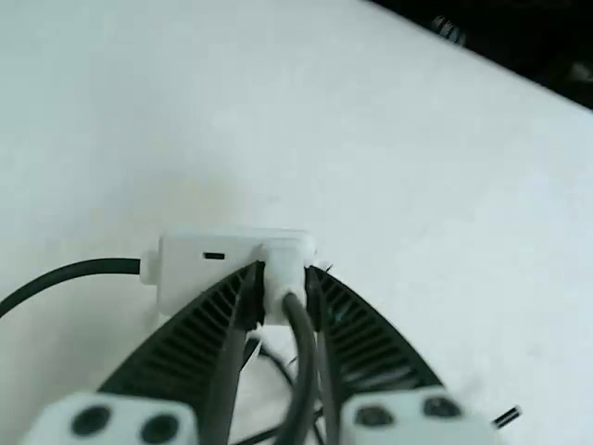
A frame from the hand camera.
Camera distance of pixel (x=535, y=387)?
Answer:
0.235 meters
Camera distance of pixel (x=443, y=122)?
Answer:
0.284 meters
Camera distance of pixel (x=422, y=395)?
Answer:
0.077 meters
Camera distance of pixel (x=521, y=341)?
Answer:
0.242 meters
Camera distance of pixel (x=535, y=103)?
Answer:
0.294 meters
Camera distance of pixel (x=212, y=303)?
Answer:
0.111 meters
Q: distance between pixel (x=157, y=403) and pixel (x=535, y=387)?
Answer:
0.231 meters
